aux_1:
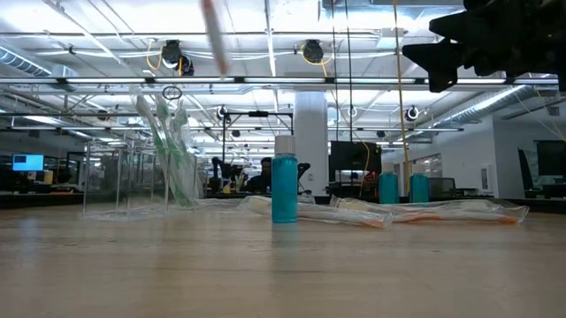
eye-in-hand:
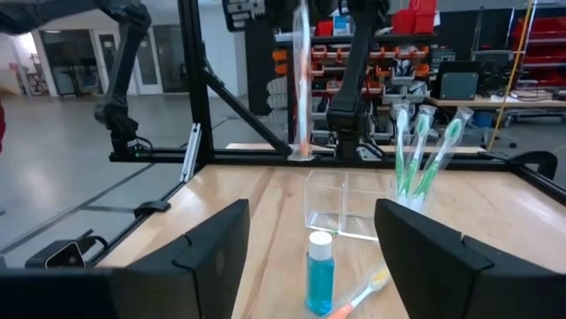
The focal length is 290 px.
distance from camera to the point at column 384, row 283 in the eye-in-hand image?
334 mm
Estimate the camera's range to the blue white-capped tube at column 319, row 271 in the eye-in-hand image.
280 mm
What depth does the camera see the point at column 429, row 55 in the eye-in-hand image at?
2033 mm
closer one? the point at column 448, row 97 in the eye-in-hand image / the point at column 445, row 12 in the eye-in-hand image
the point at column 448, row 97 in the eye-in-hand image
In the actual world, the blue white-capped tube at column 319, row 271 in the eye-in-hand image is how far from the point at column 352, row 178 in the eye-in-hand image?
367 mm
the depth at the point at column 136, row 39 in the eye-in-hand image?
693 mm
